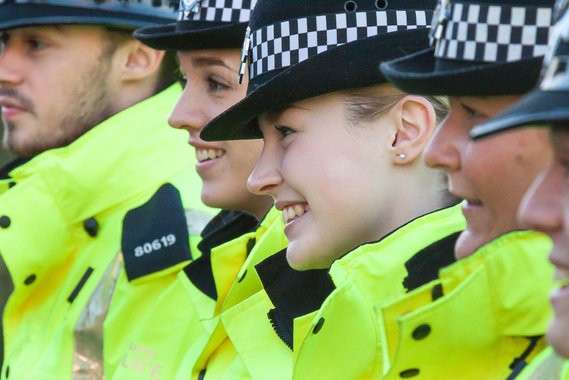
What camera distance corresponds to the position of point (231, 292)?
6.10 metres

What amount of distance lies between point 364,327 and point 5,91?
4.01 m

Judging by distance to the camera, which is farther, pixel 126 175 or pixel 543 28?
pixel 126 175

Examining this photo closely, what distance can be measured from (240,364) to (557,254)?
2807 mm

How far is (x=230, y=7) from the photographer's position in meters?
6.25

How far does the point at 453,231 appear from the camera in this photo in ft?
15.0

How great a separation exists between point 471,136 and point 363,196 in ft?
5.93

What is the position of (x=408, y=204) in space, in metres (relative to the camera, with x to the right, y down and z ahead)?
(0.31, 0.04, 5.01)

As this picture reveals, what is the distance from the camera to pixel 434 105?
5.07 metres

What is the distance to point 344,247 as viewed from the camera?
16.4 feet

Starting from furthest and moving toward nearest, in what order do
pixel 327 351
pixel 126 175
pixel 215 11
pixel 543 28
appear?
1. pixel 126 175
2. pixel 215 11
3. pixel 327 351
4. pixel 543 28

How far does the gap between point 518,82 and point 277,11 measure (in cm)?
152

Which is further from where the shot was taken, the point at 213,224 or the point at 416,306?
the point at 213,224

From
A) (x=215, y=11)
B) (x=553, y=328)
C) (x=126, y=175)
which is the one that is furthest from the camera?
(x=126, y=175)

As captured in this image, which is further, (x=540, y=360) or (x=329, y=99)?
(x=329, y=99)

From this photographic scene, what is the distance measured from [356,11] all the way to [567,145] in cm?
201

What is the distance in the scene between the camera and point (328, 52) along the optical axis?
4832mm

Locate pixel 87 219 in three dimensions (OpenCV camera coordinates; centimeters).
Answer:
(-76, 12, 790)

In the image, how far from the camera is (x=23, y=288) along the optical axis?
8011 mm

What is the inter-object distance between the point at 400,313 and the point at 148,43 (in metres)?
2.92

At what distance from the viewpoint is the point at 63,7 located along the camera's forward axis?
8.12 m

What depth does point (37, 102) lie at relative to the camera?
8.20 metres

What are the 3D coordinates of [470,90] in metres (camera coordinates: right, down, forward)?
(0.34, -0.18, 3.66)
